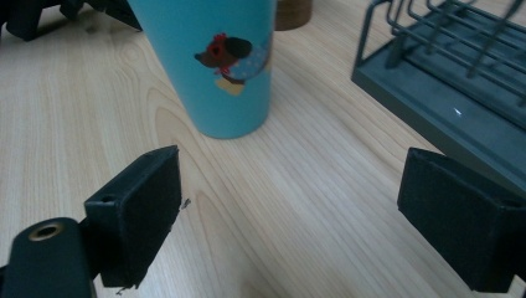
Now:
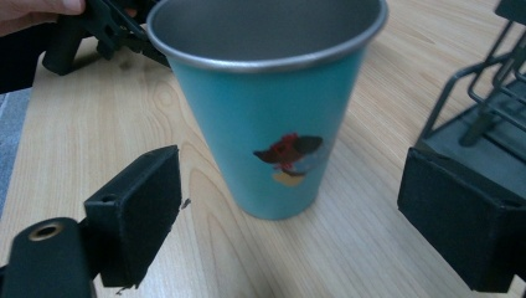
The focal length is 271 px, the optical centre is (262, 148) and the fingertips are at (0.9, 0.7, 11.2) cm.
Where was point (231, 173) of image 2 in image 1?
[183, 87]
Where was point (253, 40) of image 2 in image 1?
out of view
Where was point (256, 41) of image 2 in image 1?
out of view
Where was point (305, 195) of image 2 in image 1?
[253, 111]
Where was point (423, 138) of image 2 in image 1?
[357, 66]
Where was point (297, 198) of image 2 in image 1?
[245, 112]
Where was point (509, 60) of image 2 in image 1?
out of view
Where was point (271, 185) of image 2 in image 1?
[217, 94]
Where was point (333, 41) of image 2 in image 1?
out of view
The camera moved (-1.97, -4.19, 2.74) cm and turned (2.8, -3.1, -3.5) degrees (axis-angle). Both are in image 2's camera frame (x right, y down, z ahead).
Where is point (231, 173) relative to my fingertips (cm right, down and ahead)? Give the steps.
Same point in image 1: (183, 87)
Lens distortion: small
With the camera's turn undone = (183, 87) rotated by (-2.8, 3.1, 3.5) degrees = (203, 97)
Shift in y = 97 - 173 = -76 px
Pixels from centre = 97 - 148 = -51 px
Depth = (focal length * move down - pixels from centre * move ahead) / shift = (271 * (-4.19) - (-51) * 2.74) / (-76) = (-1135.49 - (-139.74)) / (-76) = -995.75 / (-76) = 13.1 cm
Right of the camera = (x - centre x) * depth / focal length = (231 - 262) * 13.1 / 271 = -1.5 cm
Down from the camera = (y - centre y) * depth / focal length = (173 - 148) * 13.1 / 271 = 1.2 cm
Offset = (right, down, depth) - fingertips = (-1.5, 1.2, 13.1) - (0.9, 0.7, 11.2) = (-2.4, 0.5, 1.9) cm
If I closed now, would that point be between the fingertips? no
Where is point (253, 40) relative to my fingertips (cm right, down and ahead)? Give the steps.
Same point in image 1: out of view, so can't triangulate
Depth by eye ≈ 14.2 cm
Right of the camera = (x - centre x) * depth / focal length = (253 - 262) * 14.2 / 271 = -0.5 cm
Down from the camera = (y - centre y) * depth / focal length = (40 - 148) * 14.2 / 271 = -5.7 cm
Offset = (right, down, depth) - fingertips = (-0.5, -5.7, 14.2) - (0.9, 0.7, 11.2) = (-1.4, -6.4, 3.0) cm
If I closed now, would that point be between the fingertips? no
